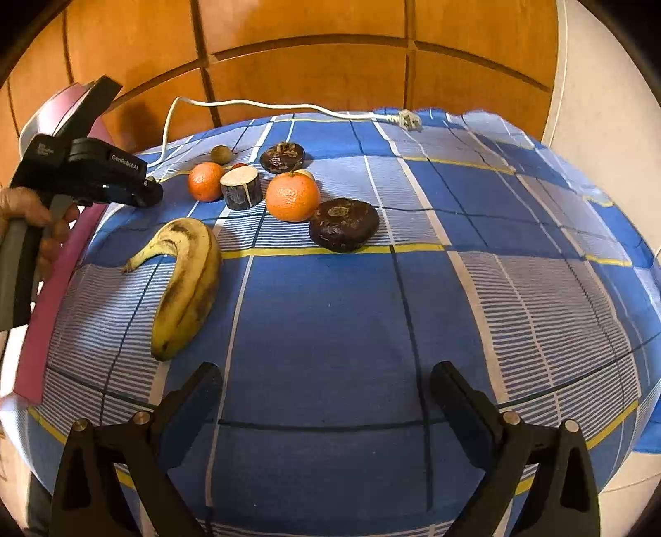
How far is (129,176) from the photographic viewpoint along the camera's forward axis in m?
0.153

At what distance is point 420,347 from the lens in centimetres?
11.5

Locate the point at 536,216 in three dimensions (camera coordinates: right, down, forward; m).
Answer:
(0.220, -0.074, 0.188)

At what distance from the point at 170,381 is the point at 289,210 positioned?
5.21 inches

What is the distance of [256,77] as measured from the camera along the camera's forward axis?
0.337m

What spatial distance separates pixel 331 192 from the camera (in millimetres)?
210

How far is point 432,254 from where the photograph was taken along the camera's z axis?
6.17 inches

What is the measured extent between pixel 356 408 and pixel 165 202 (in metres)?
0.264

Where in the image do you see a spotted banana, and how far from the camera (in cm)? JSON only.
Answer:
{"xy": [188, 281], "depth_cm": 12.0}

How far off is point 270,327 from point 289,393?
37 millimetres

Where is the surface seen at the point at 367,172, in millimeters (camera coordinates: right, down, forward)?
(41, -113, 230)

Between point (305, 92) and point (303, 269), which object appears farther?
point (305, 92)

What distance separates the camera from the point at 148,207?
0.220 meters

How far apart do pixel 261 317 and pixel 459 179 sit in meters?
0.238

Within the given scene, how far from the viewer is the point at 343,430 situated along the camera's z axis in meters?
0.093

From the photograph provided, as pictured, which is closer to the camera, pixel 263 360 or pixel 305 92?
pixel 263 360

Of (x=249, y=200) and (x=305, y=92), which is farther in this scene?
(x=305, y=92)

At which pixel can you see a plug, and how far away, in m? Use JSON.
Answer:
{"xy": [407, 119], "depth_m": 0.312}

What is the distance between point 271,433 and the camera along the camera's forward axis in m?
0.092
